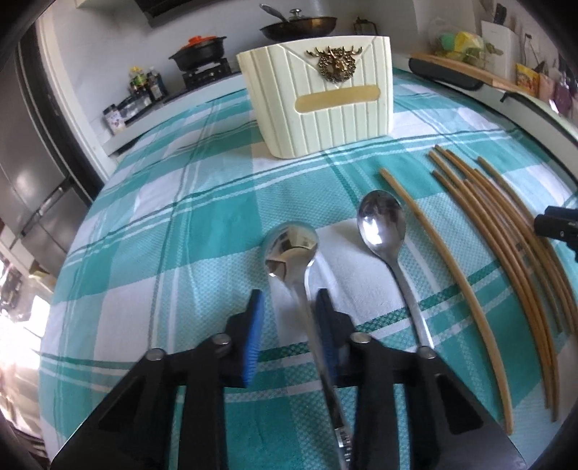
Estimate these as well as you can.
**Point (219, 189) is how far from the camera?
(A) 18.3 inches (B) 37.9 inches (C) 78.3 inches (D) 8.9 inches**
(D)

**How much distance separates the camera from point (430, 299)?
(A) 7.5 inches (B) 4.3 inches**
(B)

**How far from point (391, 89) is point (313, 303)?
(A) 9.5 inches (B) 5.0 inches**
(A)

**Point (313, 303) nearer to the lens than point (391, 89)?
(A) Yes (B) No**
(A)

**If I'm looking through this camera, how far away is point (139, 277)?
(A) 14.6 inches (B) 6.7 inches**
(B)

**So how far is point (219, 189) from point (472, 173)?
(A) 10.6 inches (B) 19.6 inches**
(A)

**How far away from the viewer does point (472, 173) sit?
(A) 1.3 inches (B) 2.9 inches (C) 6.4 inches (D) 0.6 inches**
(C)

